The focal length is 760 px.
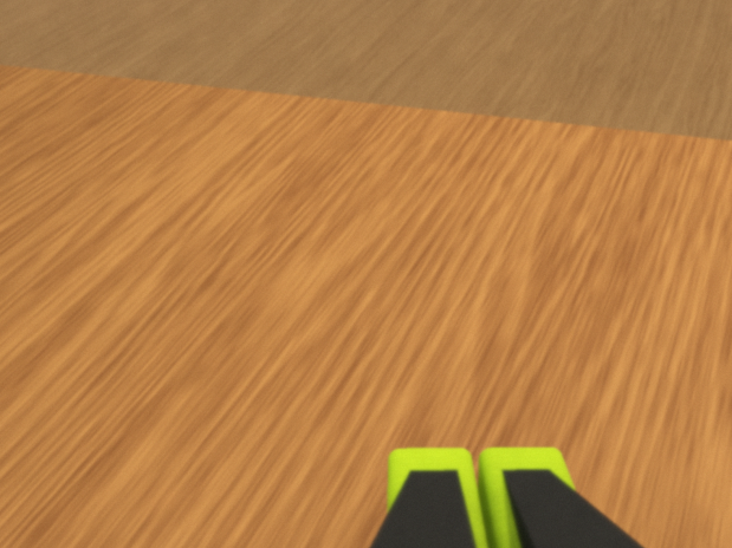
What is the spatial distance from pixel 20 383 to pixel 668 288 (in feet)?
0.815

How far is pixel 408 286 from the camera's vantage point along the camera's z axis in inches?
11.91

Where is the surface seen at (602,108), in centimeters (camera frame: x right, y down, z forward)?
(59.6, -41.9, 187.6)

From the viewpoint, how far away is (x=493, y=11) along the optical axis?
2.458 m

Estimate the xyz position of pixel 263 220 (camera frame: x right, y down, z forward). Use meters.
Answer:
(-0.048, -0.025, 0.355)

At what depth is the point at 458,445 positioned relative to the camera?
23.9cm

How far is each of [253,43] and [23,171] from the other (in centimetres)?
224.9

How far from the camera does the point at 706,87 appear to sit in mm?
1872

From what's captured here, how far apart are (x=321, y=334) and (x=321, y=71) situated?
2.111m

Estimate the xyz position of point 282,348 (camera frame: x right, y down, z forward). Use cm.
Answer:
(-3.1, 2.8, 28.7)

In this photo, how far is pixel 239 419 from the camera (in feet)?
0.863

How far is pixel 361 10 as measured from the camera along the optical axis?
2642 millimetres

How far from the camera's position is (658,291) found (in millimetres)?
277

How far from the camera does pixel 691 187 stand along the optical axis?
0.323m

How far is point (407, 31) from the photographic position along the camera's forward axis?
2.437 metres

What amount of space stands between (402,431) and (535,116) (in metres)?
1.759
